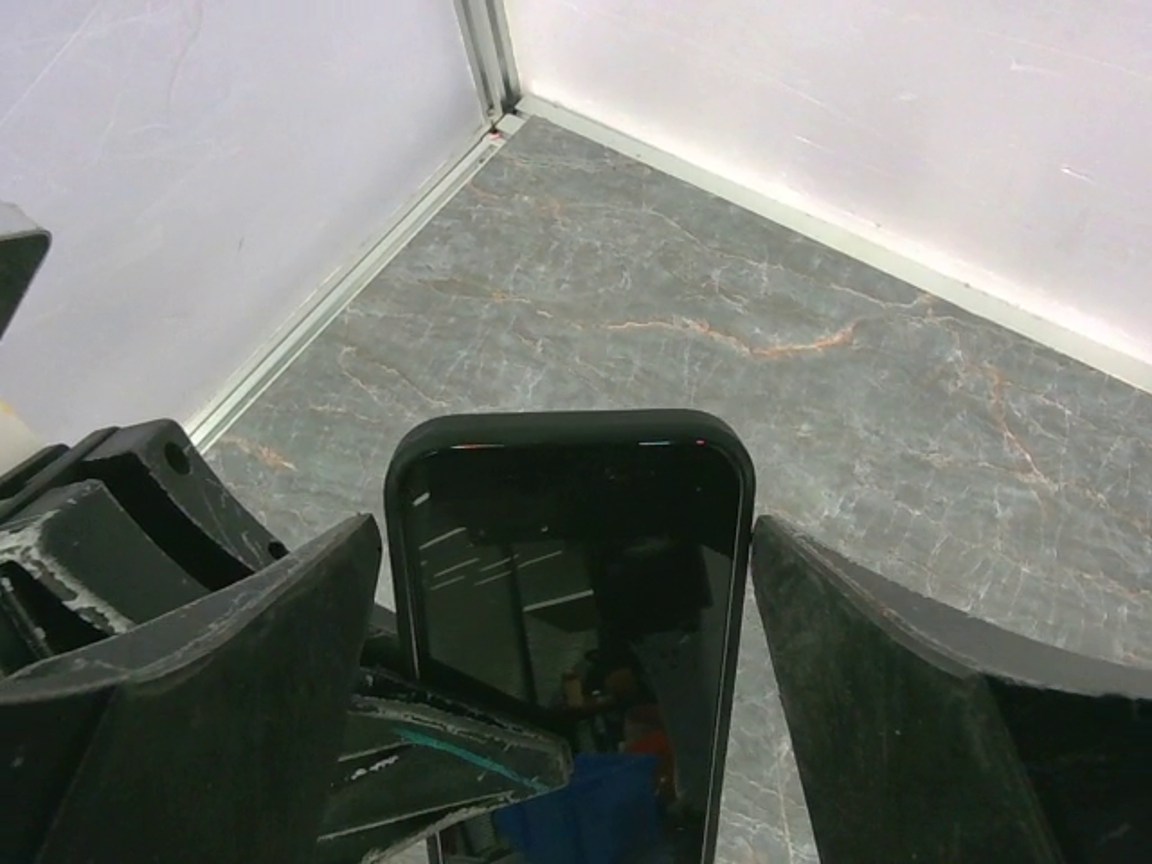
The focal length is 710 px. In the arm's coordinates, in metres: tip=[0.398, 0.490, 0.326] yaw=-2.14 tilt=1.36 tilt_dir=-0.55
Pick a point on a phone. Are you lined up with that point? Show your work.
Phone: at (569, 548)
Going straight down, the gripper lands at: (563, 531)
Gap right in the image: about 0.001 m
Gap up in the image: about -0.004 m
Image right, in the arm's axes = (cos(yaw), sin(yaw)) = (cos(-2.14), sin(-2.14)) = (-0.539, -0.842)
Image up, in the arm's axes = (-sin(yaw), cos(yaw)) = (0.842, -0.539)
Move = gap right * image right + gap up * image up = 0.001 * (-0.539, -0.842) + (-0.004) * (0.842, -0.539) = (-0.004, 0.001) m
Target = tip + move = (0.398, 0.490) + (-0.004, 0.001) = (0.394, 0.491) m
Length of the move = sqrt((-0.004)^2 + 0.001^2) = 0.004 m
Lined up (within 0.02 m)? 0.004 < 0.02, so yes
